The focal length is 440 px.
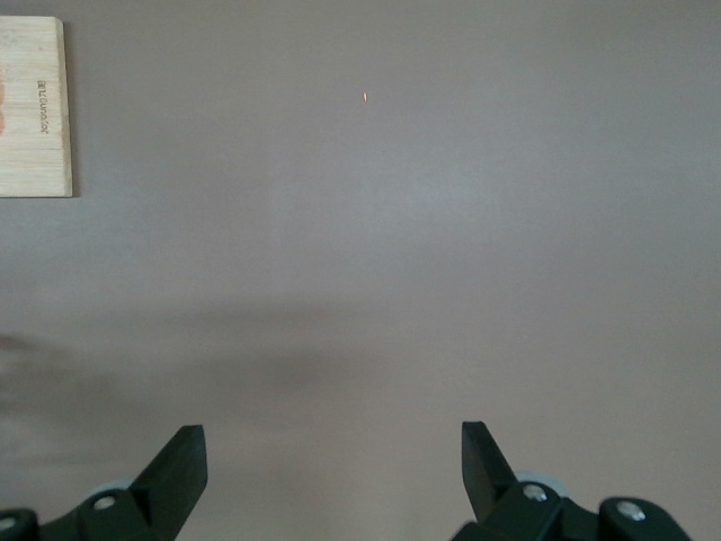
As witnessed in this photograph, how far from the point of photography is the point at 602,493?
663 millimetres

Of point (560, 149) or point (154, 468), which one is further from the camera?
point (560, 149)

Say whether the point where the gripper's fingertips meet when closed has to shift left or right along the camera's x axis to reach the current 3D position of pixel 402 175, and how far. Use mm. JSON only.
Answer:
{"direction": "right", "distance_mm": 67}

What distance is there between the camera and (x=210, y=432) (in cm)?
65.0

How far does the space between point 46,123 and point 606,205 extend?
2.624 ft

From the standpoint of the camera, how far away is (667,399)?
65.2 centimetres

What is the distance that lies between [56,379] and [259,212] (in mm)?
393

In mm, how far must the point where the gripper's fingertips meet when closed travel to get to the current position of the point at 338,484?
562

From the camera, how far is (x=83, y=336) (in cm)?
63.7

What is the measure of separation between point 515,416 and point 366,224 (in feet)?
1.190

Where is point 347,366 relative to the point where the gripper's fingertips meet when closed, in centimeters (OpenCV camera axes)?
(-1.3, 8.0, 48.0)

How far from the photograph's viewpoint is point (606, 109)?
24.19 inches

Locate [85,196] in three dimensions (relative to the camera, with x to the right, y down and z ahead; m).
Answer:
(-0.399, -0.108, 0.619)

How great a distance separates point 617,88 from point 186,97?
0.610 m

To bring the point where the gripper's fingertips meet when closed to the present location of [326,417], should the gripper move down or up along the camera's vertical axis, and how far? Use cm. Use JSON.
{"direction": "down", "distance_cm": 15.7}

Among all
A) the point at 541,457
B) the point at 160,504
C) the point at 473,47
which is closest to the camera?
the point at 160,504

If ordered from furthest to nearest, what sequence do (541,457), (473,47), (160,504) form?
(541,457)
(473,47)
(160,504)

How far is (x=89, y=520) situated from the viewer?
0.321ft

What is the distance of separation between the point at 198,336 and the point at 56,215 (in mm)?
266

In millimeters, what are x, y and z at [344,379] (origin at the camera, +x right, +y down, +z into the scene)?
(-28, 158, 645)

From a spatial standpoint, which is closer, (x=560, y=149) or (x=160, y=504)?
(x=160, y=504)

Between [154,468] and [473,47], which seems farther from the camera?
[473,47]

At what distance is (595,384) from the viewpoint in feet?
2.129

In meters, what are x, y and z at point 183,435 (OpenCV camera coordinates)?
(-0.057, 0.052, 0.137)

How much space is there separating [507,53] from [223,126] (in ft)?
1.352

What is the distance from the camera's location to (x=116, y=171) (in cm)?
61.7

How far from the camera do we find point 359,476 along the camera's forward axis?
65.9 cm
